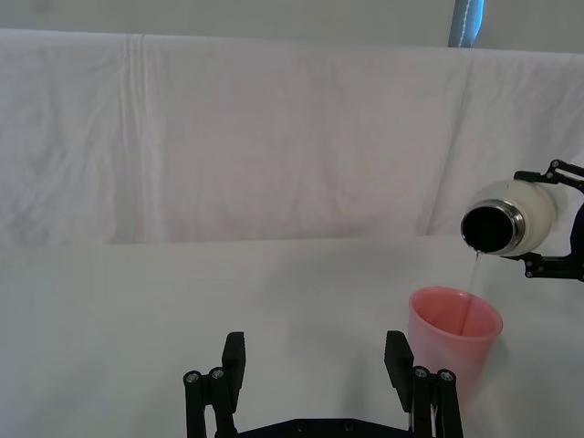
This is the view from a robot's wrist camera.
Question: i need the depth for point column 88, row 103
Answer: 0.510 m

Question: How much depth separates the thermos near column 508, row 217 from point column 196, row 272? If something is missing from the image, reply "n/a".
Answer: 0.242 m

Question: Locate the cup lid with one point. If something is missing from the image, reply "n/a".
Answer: n/a

Question: Give me the depth of point column 333, row 226.
Answer: 0.648 m

